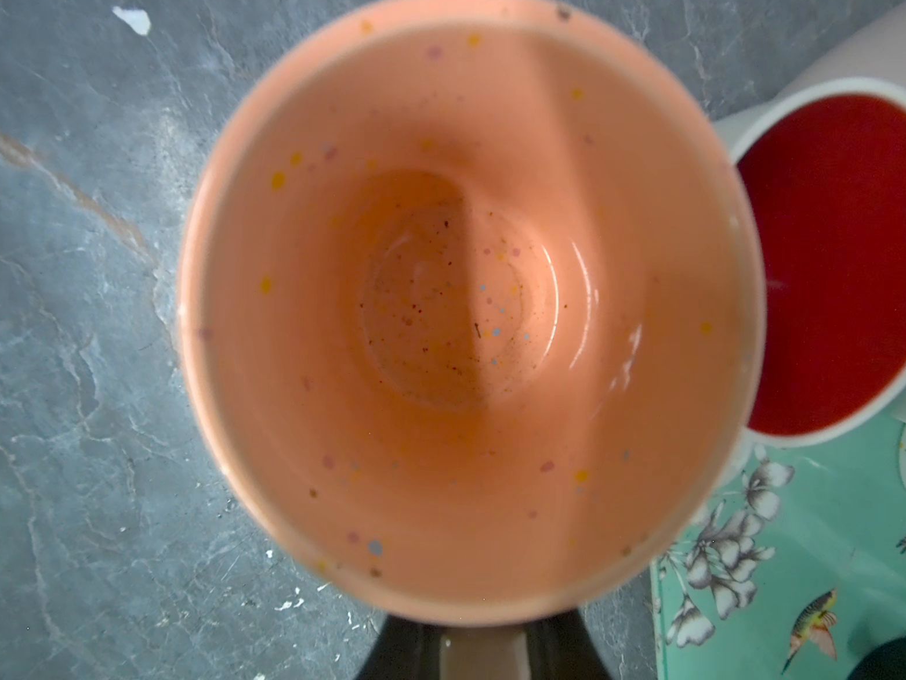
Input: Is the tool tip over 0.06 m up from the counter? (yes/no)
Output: yes
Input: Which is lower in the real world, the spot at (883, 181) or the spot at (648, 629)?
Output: The spot at (648, 629) is lower.
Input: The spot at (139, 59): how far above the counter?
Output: It's 0.000 m up.
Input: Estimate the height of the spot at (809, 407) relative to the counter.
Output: Its height is 0.075 m.
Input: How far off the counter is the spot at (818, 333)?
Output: Its height is 0.061 m.
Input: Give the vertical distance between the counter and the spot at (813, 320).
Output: It's 0.058 m up.
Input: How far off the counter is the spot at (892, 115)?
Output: Its height is 0.080 m.
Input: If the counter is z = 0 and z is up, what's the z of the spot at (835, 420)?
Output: It's 0.079 m up.
